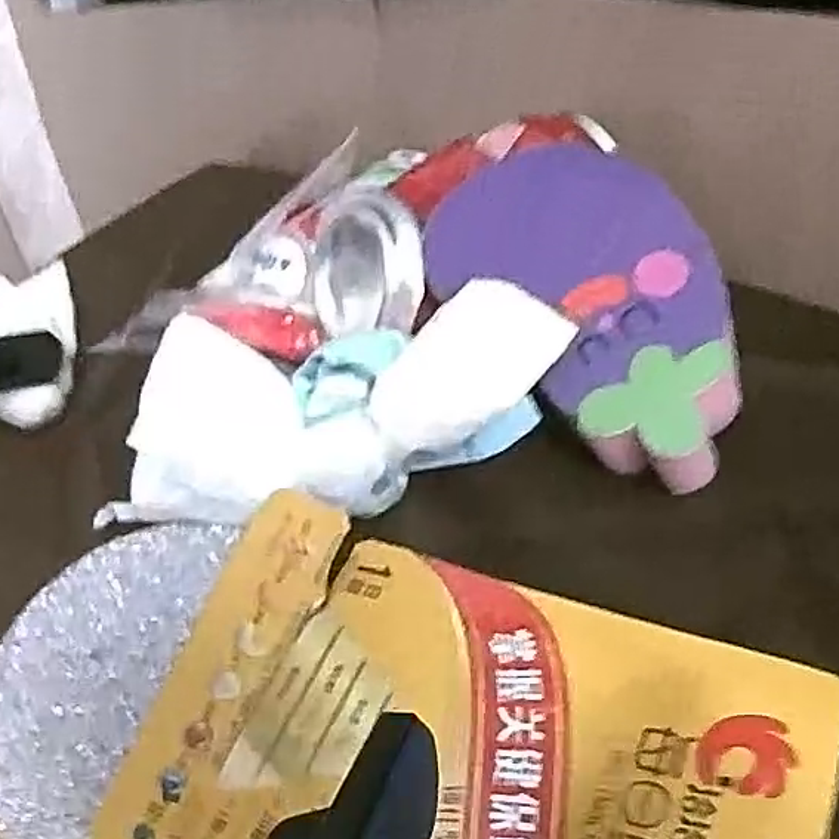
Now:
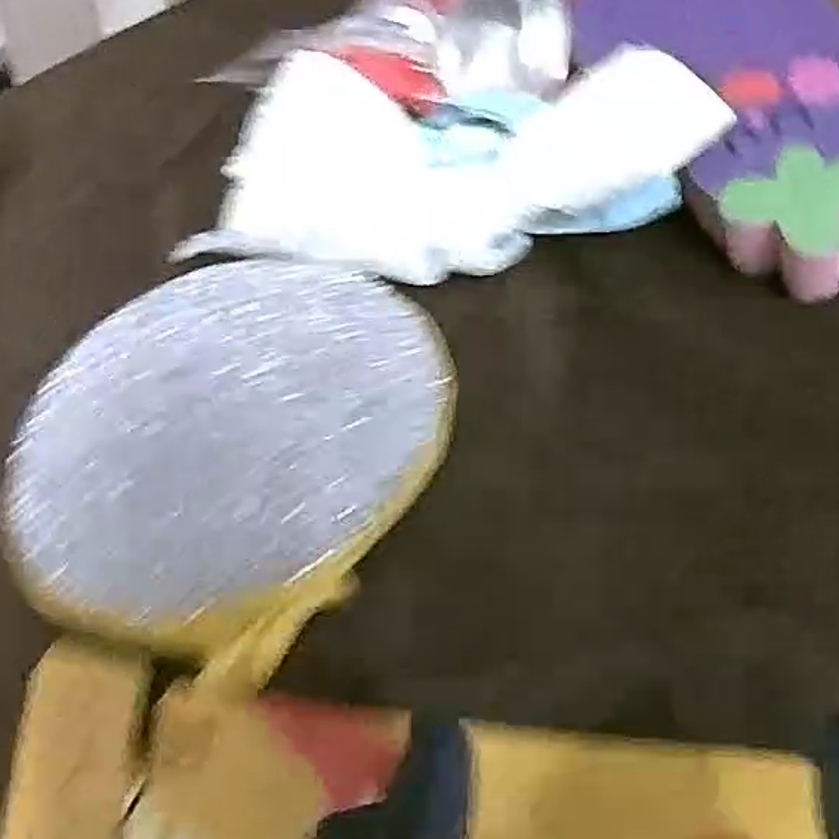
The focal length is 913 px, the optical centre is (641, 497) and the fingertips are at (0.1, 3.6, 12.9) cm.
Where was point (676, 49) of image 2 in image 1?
[518, 273]
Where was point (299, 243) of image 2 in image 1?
[198, 508]
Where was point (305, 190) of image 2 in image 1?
[197, 455]
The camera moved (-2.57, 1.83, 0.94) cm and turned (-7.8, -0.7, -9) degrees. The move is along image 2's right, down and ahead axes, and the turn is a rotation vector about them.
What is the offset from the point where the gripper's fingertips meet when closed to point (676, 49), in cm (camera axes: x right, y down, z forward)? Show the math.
Same point in image 1: (518, 273)
Lens distortion: large, but it has little effect on this depth
With the camera's turn undone = (518, 273) rotated by (7.8, 0.7, 9) degrees = (572, 120)
Parallax in x = 572 − 676 = -104 px
Pixels from centre = 572 − 641 = -69 px
Depth = (focal length × move right − pixels from centre × move ahead) / parallax = (913 × (-2.57) − (-69) × 0.94) / (-104) = (-2346.41 − (-64.86)) / (-104) = -2281.55 / (-104) = 21.9 cm
Right of the camera ≈ 0.9 cm
Down from the camera ≈ -11.7 cm
Offset = (right, down, depth) − fingertips = (0.9, -11.7, 21.9) − (0.1, 3.6, 12.9) = (0.8, -15.3, 9.0) cm
Between the fingers? no
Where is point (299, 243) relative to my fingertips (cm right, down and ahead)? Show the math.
Same point in image 1: (198, 508)
Lens distortion: too large to triangulate
Depth ≈ 21.1 cm
Right of the camera ≈ -8.6 cm
Down from the camera ≈ -6.4 cm
Offset = (right, down, depth) − fingertips = (-8.6, -6.4, 21.1) − (0.1, 3.6, 12.9) = (-8.7, -10.0, 8.2) cm
Between the fingers? no
